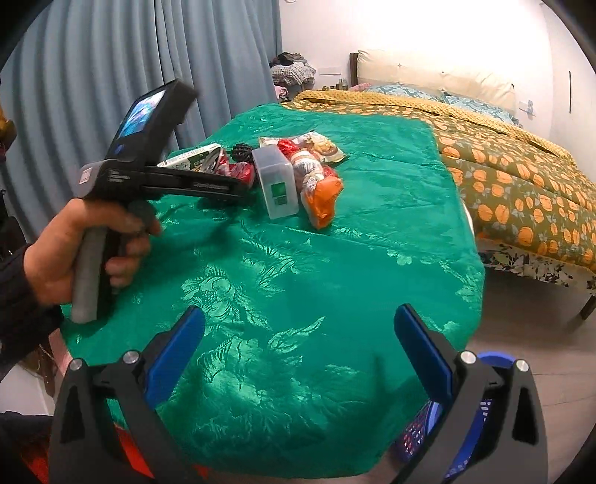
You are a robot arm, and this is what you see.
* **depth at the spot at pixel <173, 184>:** 0.151 m.
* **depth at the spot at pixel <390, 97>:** 0.967 m.
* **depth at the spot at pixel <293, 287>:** 0.168 m.
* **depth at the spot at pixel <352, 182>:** 0.296 m.
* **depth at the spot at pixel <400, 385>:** 0.105 m.
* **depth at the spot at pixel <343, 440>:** 0.086 m.
